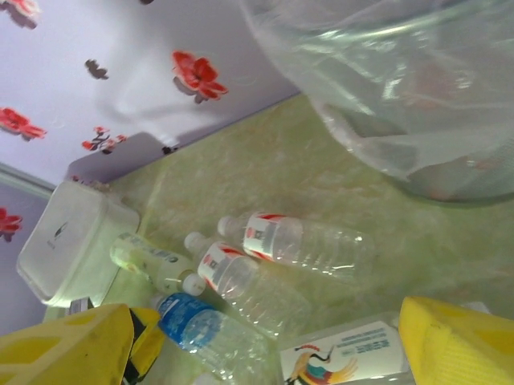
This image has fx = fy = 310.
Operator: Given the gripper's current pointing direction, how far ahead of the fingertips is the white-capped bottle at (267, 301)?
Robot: approx. 0.255 m
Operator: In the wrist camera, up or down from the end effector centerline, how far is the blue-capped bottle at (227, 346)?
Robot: down: 0.266 m
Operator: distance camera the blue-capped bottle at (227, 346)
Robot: approx. 0.389 m
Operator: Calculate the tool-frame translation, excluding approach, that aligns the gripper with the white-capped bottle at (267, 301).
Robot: right: 0.009 m and down: 0.240 m
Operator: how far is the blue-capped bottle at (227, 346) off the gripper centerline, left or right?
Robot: left: 0.041 m
